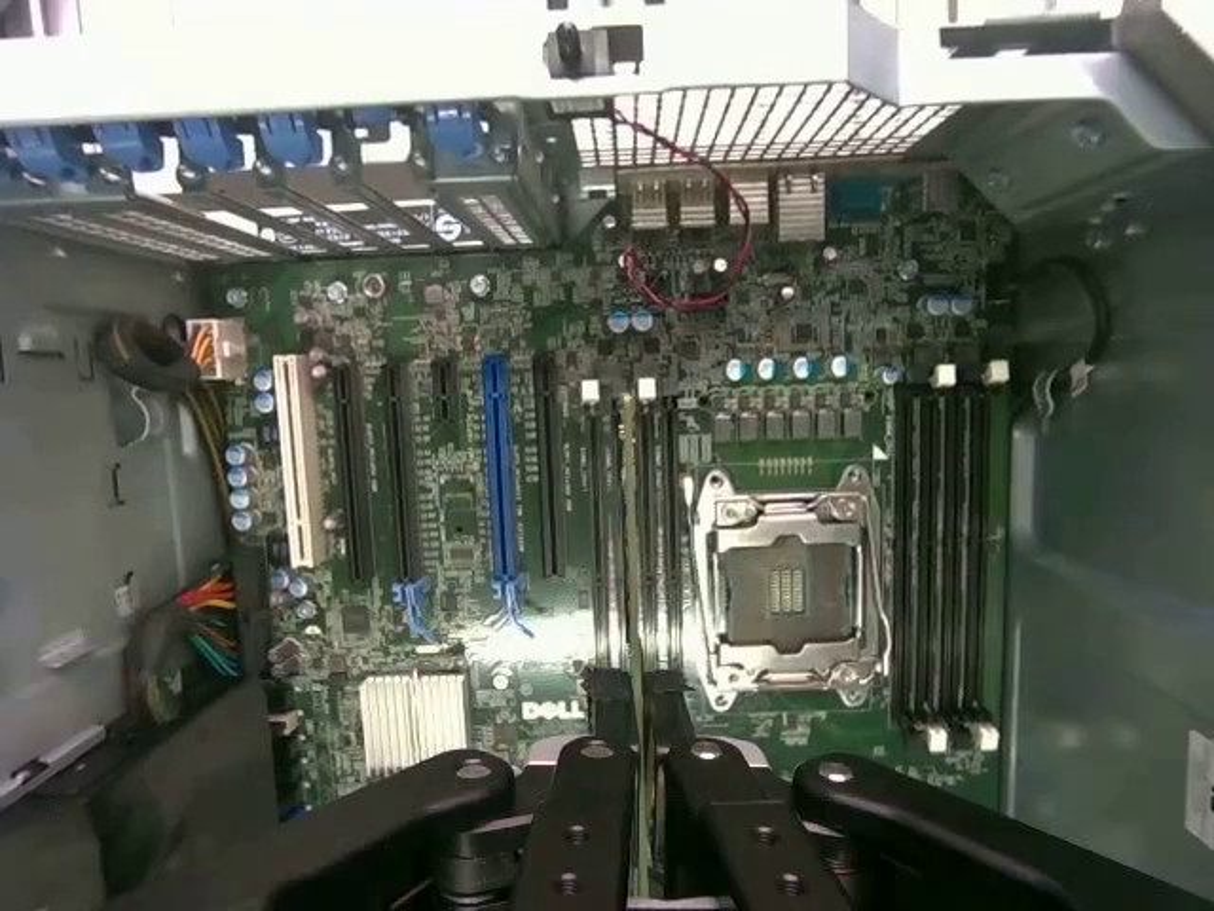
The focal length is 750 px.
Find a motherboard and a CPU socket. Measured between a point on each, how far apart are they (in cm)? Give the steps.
Motherboard: at (520, 479), depth: about 31.1 cm
CPU socket: at (790, 602), depth: about 31.2 cm
Gap across the image: about 12.3 cm
Depth gap = 31.2 - 31.1 = 0.1 cm
Straight-line distance = sqrt(gap across the image^2 + depth gap^2) = sqrt(12.3^2 + 0.1^2) = 12.3 cm
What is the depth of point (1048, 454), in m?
0.28
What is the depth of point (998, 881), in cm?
8.0
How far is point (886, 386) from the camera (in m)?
0.30
